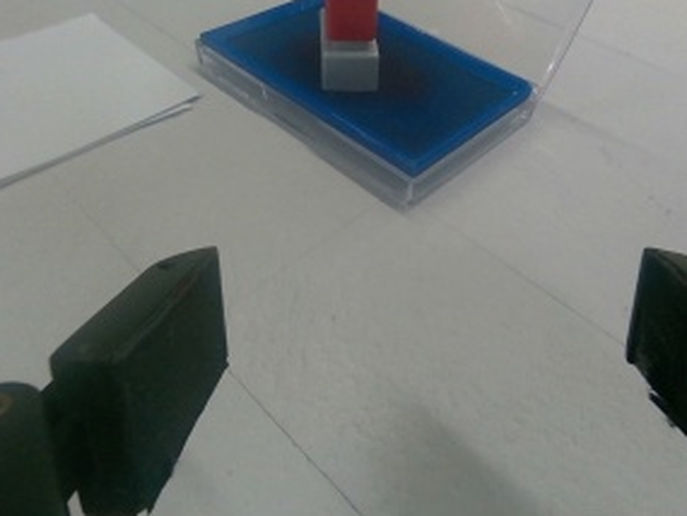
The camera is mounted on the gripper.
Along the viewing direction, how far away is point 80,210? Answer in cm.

Approx. 19.5 centimetres

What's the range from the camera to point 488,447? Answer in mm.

Approx. 141 millimetres

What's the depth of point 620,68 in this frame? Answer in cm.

Approx. 26.8 centimetres

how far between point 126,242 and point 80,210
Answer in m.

Approx. 0.025 metres

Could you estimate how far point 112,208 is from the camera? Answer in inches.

Approx. 7.7 inches

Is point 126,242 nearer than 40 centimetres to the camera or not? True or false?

True

